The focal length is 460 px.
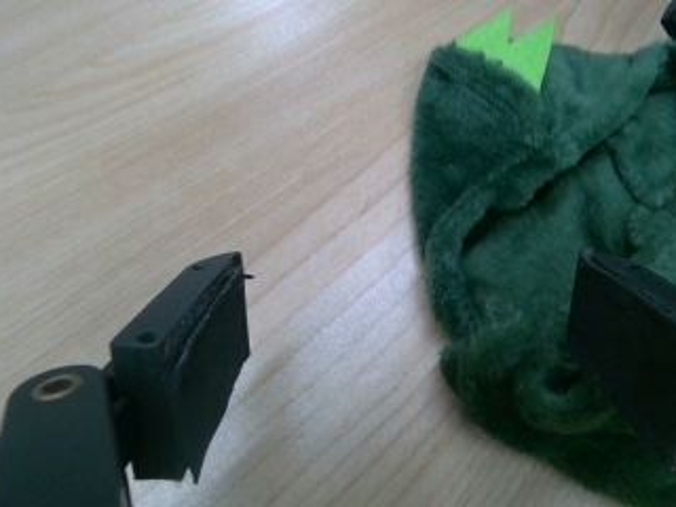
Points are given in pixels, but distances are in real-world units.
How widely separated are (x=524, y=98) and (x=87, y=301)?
0.144 m

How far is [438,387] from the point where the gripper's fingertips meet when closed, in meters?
0.035

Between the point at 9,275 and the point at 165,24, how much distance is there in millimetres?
109

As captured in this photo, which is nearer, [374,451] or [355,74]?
[374,451]

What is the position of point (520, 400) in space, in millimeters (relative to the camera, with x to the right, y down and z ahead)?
(47, 38, 116)

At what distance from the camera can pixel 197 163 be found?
0.512ft

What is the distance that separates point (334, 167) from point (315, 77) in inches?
1.61

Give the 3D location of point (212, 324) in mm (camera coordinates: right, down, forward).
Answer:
(-21, 12, 79)

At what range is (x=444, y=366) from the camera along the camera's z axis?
126mm

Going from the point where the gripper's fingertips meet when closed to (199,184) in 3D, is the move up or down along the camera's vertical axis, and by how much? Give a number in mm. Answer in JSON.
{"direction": "up", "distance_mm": 30}

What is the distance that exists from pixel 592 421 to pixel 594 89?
0.362ft

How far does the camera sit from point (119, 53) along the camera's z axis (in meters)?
0.176

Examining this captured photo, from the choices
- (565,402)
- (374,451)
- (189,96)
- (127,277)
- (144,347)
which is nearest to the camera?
(144,347)

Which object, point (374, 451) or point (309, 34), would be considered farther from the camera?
point (309, 34)

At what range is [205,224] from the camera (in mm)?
147

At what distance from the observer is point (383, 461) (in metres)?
0.119

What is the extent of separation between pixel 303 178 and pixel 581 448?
0.370 ft

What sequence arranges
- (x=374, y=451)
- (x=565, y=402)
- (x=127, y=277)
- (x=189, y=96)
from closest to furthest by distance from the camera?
1. (x=565, y=402)
2. (x=374, y=451)
3. (x=127, y=277)
4. (x=189, y=96)

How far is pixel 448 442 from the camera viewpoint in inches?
4.74

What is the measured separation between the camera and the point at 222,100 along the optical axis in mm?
167

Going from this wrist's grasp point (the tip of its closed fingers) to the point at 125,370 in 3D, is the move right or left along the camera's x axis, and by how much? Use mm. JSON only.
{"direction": "left", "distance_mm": 45}

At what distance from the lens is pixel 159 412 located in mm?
66

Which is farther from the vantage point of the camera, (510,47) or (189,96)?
(189,96)

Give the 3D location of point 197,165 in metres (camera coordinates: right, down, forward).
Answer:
(-0.047, -0.029, 0.156)

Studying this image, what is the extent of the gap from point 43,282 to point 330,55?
4.90 inches

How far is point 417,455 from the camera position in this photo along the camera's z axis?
4.70 inches

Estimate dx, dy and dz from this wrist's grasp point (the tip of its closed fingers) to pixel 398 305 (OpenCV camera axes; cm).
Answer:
(0.3, 0.8, 2.3)
